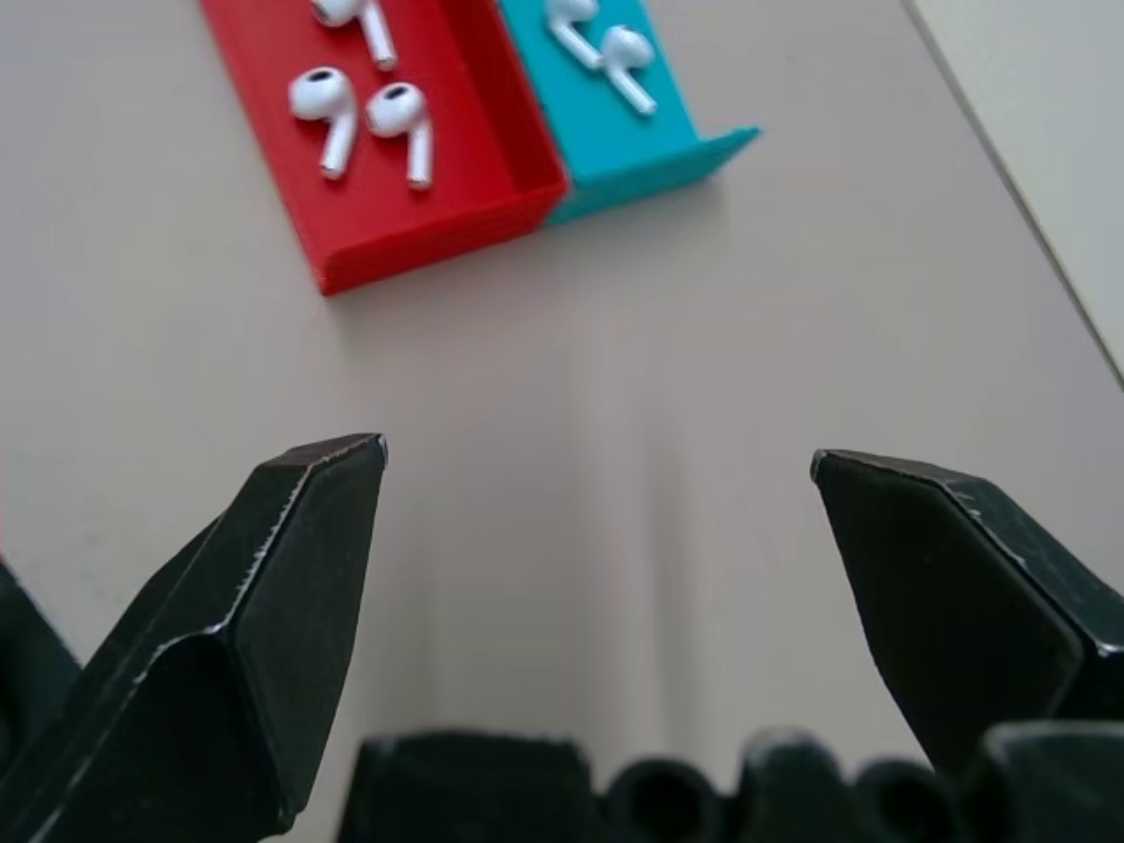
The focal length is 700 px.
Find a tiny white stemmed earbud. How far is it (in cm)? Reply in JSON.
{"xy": [322, 95], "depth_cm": 19.5}
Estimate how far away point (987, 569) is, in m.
0.067
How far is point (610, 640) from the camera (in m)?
0.209
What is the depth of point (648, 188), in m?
0.232
